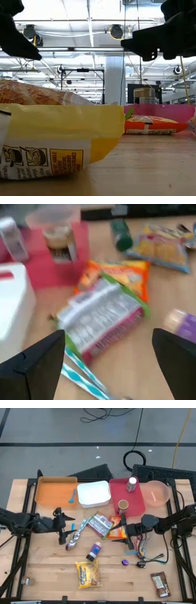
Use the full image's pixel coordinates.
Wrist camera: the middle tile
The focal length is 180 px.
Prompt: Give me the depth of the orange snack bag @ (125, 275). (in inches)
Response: 13.2 inches.

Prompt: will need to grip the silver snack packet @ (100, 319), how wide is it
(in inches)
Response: 4.7 inches.

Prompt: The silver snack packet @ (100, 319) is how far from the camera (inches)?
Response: 10.5 inches.

